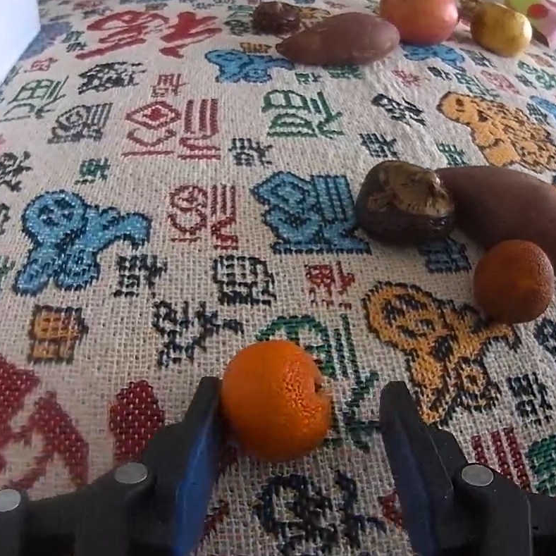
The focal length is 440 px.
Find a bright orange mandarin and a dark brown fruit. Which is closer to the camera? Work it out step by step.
Bright orange mandarin: pixel (277, 399), depth: about 10.4 cm
Dark brown fruit: pixel (404, 201), depth: about 16.2 cm
Comparison: 10.4 < 16.2
Answer: bright orange mandarin
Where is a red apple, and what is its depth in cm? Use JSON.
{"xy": [418, 9], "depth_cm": 29.8}
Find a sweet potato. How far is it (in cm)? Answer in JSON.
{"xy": [521, 220], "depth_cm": 15.8}
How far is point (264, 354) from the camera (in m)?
0.111
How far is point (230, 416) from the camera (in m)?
0.107
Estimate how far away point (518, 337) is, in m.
0.155
